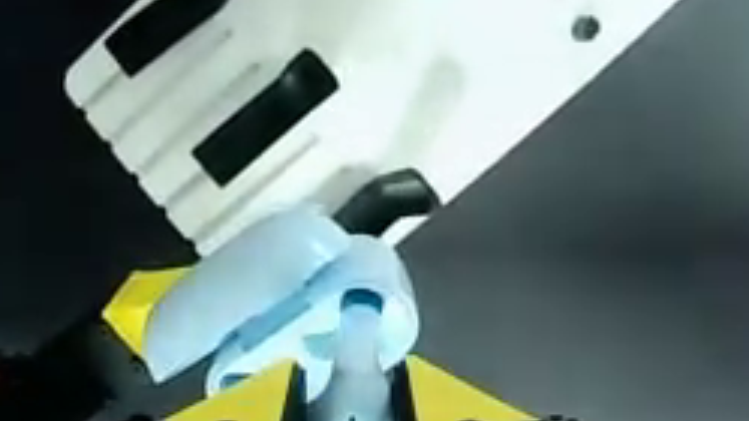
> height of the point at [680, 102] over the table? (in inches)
0.0 inches
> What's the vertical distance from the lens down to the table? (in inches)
11.2 inches
